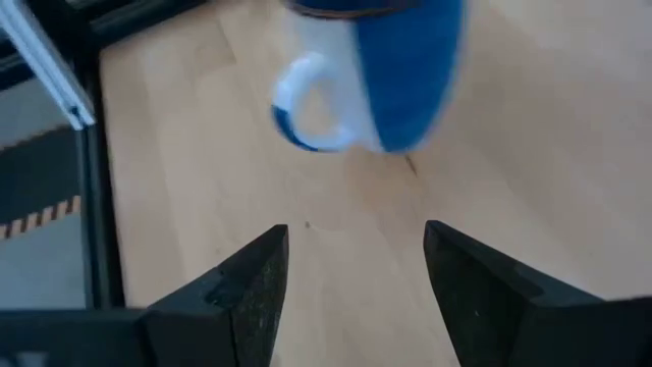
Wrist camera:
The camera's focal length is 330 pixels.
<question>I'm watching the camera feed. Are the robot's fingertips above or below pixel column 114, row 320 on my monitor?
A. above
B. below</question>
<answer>A</answer>
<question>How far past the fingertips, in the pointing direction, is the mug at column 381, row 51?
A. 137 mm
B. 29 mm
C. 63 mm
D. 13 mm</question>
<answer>C</answer>
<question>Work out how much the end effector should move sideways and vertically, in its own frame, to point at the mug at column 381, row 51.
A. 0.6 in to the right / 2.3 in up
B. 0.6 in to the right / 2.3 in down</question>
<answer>A</answer>
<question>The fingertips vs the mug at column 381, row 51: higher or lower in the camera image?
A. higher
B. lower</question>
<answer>B</answer>
